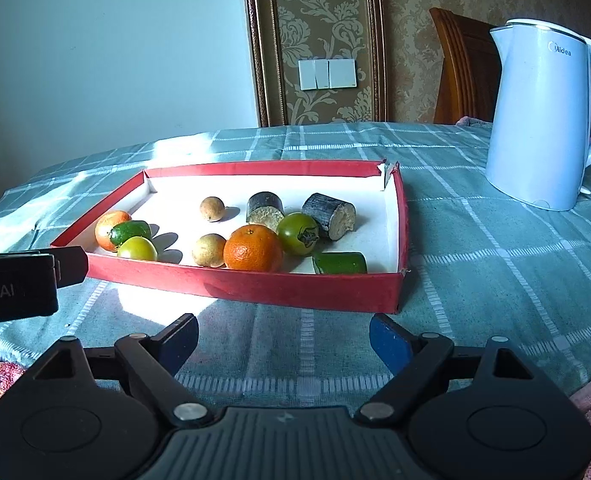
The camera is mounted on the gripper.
**Question:** Compute the depth of pixel (79,9) in camera coordinates. [centimeters]
**Answer:** Roughly 58.9cm.

**Question:** Does pixel (312,241) sit beyond the 50cm mark from the camera?
**Answer:** No.

**Question:** How far is pixel (411,309) from me, looking through this camera, in centimeters?
**Answer:** Roughly 20.4cm.

**Question:** I need to know: is pixel (296,287) over 40cm from the camera?
**Answer:** No.

